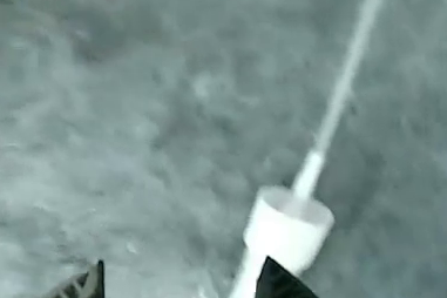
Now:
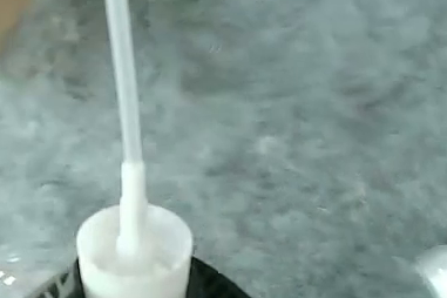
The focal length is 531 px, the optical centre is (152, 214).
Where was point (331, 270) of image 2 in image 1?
[353, 199]
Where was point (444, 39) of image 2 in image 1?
out of view
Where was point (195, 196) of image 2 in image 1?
[152, 179]
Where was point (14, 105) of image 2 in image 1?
out of view
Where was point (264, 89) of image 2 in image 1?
[171, 21]
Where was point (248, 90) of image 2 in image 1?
[152, 31]
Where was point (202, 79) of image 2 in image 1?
[93, 41]
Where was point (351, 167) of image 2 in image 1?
[322, 68]
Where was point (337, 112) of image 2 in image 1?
[273, 8]
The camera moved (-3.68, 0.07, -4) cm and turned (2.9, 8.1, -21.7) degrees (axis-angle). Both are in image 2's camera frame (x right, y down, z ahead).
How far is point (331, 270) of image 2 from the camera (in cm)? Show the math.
Match in image 1: (353, 199)
Lens distortion: small
Corrected for the turn = (353, 199) rotated by (-2.9, -8.1, 21.7) degrees = (260, 284)
Shift in x = 260 - 331 = -71 px
Pixels from centre = 260 - 152 = 108 px
Depth = (focal length * move right - pixels from centre * move ahead) / shift = (531 * (-3.68) - 108 * (-4)) / (-71) = (-1954.08 - (-432)) / (-71) = -1522.08 / (-71) = 21.4 cm
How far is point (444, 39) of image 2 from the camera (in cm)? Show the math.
Match in image 1: out of view, so can't triangulate
Estimated depth: about 18.0 cm
